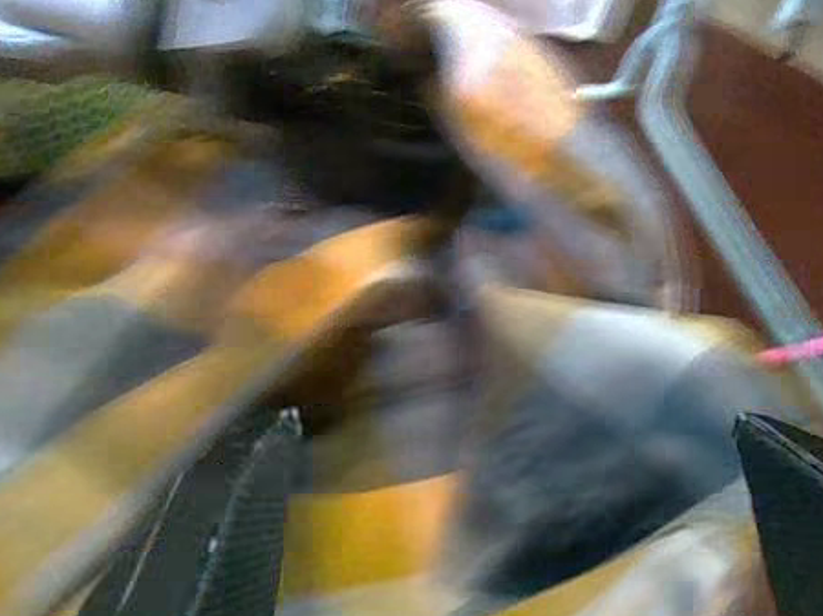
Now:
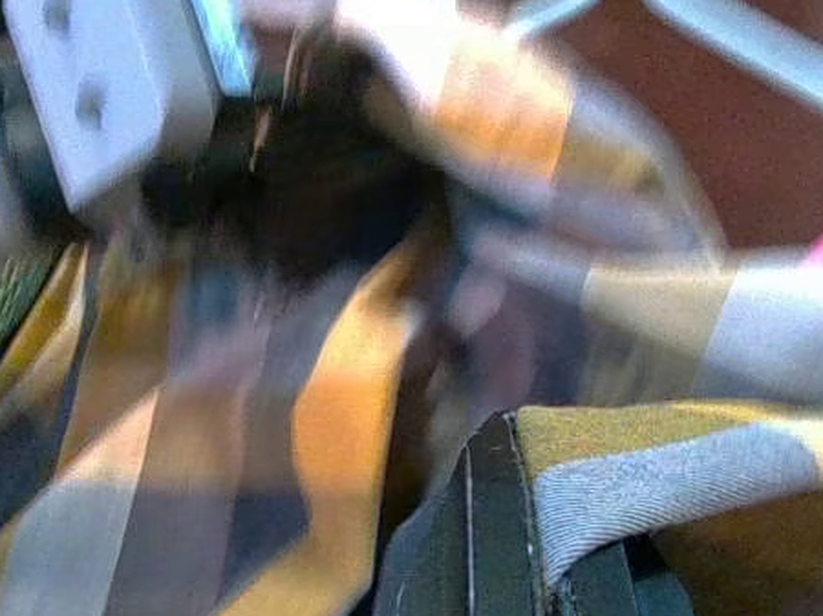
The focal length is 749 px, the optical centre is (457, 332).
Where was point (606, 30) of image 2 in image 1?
[737, 97]
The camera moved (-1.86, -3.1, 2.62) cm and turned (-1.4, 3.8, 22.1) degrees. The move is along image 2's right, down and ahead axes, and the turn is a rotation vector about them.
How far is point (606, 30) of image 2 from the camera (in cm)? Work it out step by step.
Match in image 1: (737, 97)
Lens distortion: small
Corrected for the turn = (737, 97) rotated by (1.4, -3.8, -22.1) degrees = (575, 3)
Shift in x = 575 - 606 = -31 px
Pixels from centre = 575 - 457 = 118 px
Depth = (focal length · move right - pixels from centre · move ahead) / shift = (749 · (-1.86) - 118 · 2.62) / (-31) = (-1393.14 - 309.16) / (-31) = -1702.3 / (-31) = 54.9 cm
